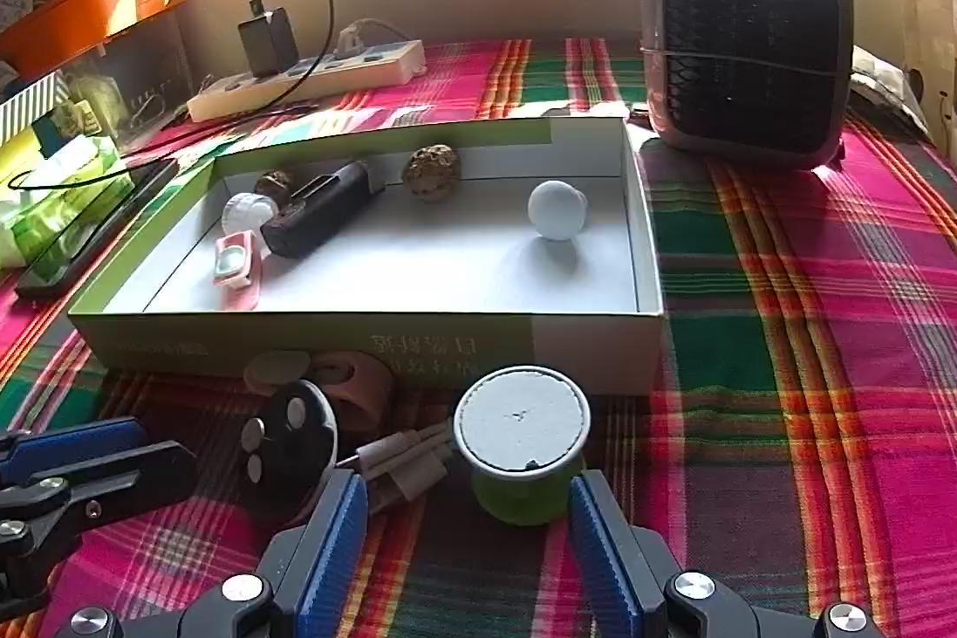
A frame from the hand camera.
<question>Toward which side of the frame must the small white ball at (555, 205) be moved to get to the plaid cloth at (880, 418)? Pick left or right.
1) right 2) left</question>
<answer>1)</answer>
<question>Taking the box at (454, 292) as the fixed target, in which direction, right or left, must the plaid cloth at (880, 418) travel within the frame?
1) right 2) left</question>
<answer>2)</answer>
<question>Is the small white ball less than 44 mm wide?
1) Yes 2) No</question>
<answer>1)</answer>
